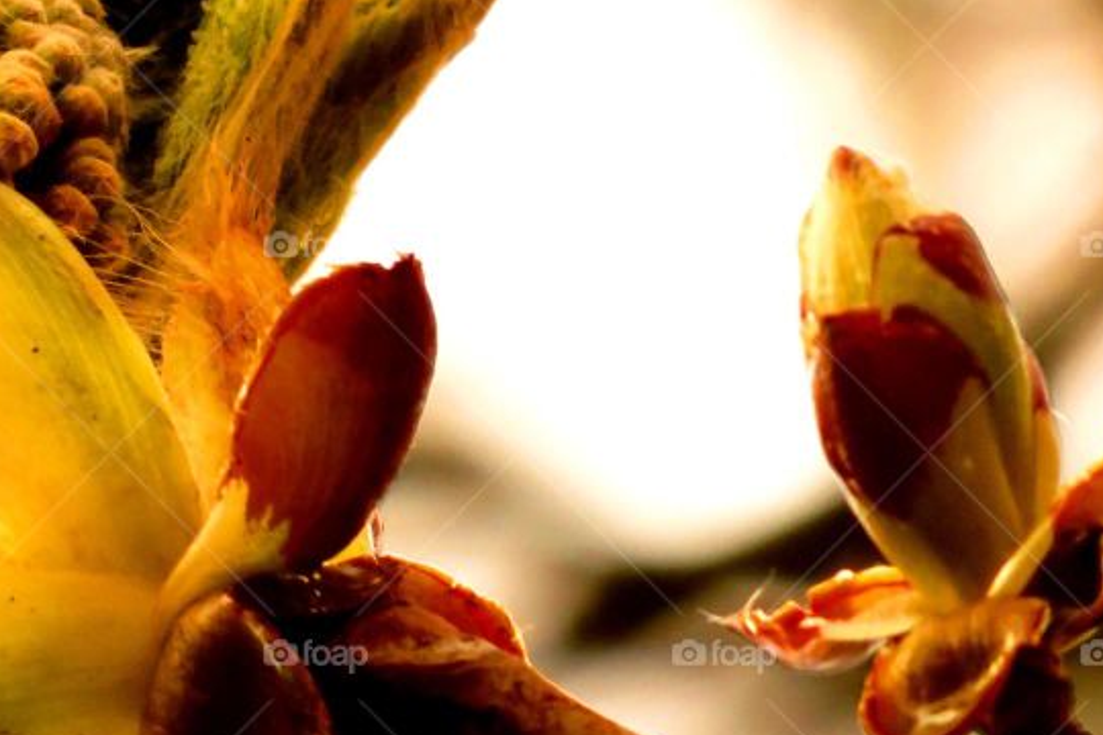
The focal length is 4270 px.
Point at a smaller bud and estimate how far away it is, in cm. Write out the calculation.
Pixel: (922, 384)
Edge pixels: (844, 148), (985, 586)
Size in pixels = √((985 − 844)² + (586 − 148)²) = 460 px
Actual size ≈ 1.6 cm
Distance = focal length × actual size / size in pixels = 4270 × 1.6 / 460 = 14.9 cm
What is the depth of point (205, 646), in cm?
15.1
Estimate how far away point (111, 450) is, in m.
0.155
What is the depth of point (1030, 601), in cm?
14.5
